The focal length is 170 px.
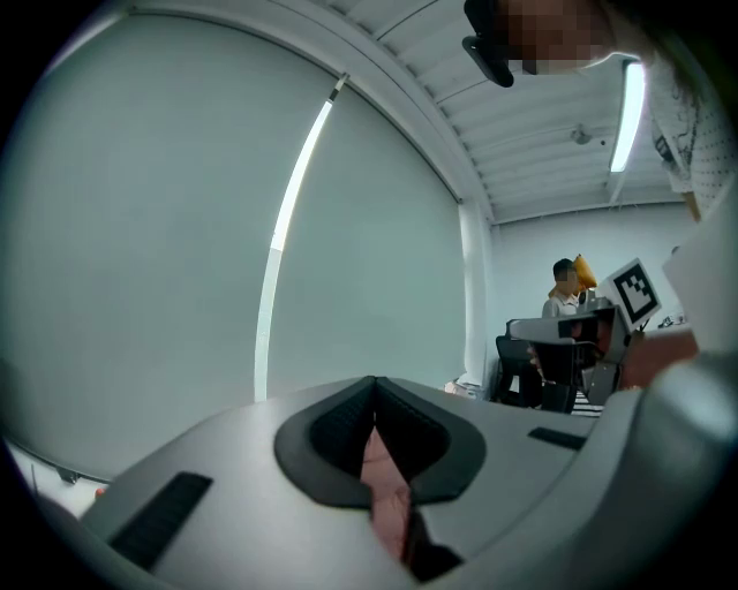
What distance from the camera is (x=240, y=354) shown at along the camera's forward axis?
1.303ft

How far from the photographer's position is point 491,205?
205.2 centimetres

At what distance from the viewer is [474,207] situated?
5.774 ft

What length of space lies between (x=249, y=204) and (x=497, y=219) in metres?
2.999

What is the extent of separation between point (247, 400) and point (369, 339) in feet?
1.643

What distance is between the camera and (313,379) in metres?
0.542

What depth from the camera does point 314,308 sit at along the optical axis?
57.0cm

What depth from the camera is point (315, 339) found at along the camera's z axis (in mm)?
565

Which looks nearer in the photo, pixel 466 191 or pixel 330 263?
pixel 330 263

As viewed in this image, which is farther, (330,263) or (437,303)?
(437,303)

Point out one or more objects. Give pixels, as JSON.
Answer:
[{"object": "person", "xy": [565, 287]}]

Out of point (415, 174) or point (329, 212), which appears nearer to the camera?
point (329, 212)

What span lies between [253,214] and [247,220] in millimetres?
26

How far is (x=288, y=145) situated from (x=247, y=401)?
34.71 inches

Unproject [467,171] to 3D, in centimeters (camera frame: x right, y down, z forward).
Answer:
(100.4, -127.0, 144.2)

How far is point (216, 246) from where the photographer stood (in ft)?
1.208

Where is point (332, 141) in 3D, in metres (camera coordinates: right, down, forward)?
(-0.176, -0.715, 0.651)

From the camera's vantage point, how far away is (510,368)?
1.437m
